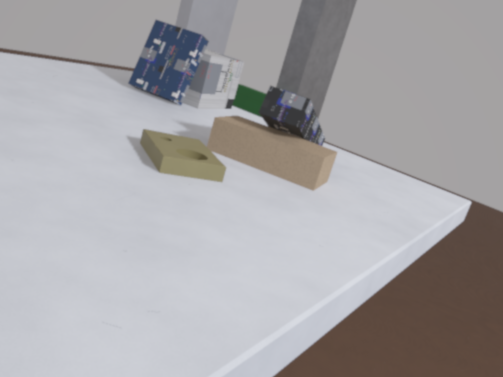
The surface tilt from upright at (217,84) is 0 deg.
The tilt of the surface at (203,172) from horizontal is 90 deg.
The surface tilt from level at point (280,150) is 90 deg.
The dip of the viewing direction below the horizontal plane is 16 deg.
